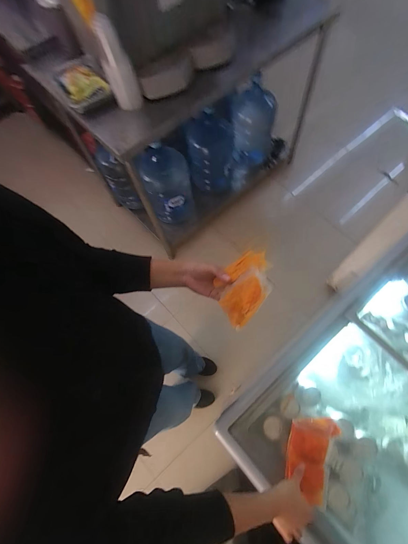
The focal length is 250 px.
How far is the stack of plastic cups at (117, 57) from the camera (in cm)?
83.5
